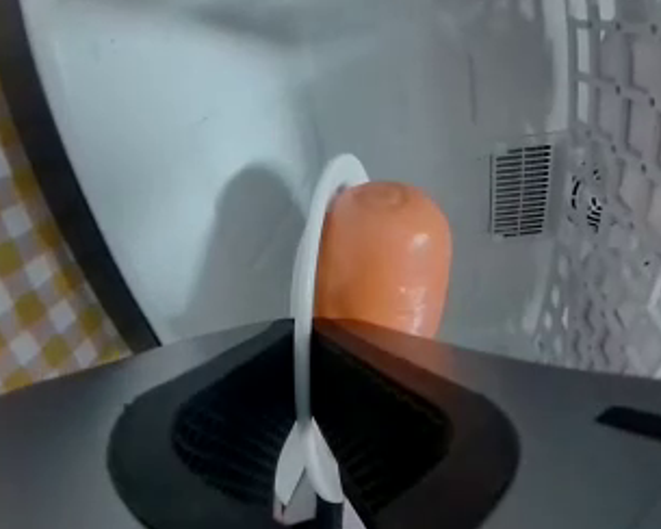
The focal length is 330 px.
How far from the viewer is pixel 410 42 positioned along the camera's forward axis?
0.569 ft

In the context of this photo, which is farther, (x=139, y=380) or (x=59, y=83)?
(x=139, y=380)

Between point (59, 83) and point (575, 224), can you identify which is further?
point (575, 224)

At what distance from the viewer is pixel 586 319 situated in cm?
22.9

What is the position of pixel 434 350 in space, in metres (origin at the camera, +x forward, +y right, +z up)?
(0.092, 0.028, -0.024)

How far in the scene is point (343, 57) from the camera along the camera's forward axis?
0.603ft

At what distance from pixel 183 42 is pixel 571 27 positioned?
233 millimetres

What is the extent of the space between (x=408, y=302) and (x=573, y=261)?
20.5 centimetres

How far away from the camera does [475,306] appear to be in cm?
31.5

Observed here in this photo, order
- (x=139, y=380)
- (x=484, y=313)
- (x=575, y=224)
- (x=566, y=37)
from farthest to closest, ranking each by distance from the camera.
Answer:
(x=484, y=313)
(x=575, y=224)
(x=566, y=37)
(x=139, y=380)

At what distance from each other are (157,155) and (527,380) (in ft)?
0.367

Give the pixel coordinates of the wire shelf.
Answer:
[636, 128]

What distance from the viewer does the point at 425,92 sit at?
19.4cm

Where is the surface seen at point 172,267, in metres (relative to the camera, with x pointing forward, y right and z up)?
(0.096, -0.048, -0.003)

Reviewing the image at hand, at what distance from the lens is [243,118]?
128 mm

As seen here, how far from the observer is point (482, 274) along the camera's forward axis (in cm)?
29.0

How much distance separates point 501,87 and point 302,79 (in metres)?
0.138

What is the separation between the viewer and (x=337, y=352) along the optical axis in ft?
0.327
